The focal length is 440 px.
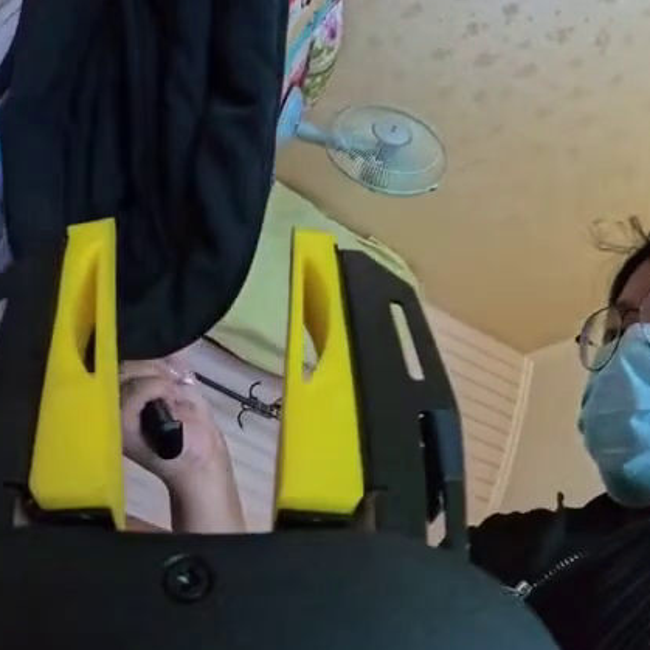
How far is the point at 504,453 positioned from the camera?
3671mm

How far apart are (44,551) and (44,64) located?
0.242 metres

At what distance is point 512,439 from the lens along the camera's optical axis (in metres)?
3.709

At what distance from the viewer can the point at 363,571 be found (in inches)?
2.24

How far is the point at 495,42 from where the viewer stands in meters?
1.493

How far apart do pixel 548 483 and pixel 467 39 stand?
10.075 ft

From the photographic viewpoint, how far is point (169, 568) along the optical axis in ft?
0.168

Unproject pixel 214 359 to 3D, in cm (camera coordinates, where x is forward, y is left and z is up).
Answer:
(270.8, 67.8, -22.5)

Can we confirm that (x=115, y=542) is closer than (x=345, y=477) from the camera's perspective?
Yes

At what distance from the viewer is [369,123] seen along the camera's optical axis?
161.3 centimetres

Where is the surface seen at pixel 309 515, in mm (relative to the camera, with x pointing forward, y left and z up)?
(71, 1, -31)

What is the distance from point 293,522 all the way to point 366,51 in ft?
6.495

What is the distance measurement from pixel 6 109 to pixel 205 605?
0.802ft

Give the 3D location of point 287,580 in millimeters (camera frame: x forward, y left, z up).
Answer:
(54, 3, -34)

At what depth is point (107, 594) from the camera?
46mm

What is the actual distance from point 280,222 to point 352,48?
1.194 metres

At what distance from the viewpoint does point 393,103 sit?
1.883 m

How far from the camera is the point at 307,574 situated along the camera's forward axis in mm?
55

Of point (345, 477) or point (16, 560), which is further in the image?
point (345, 477)
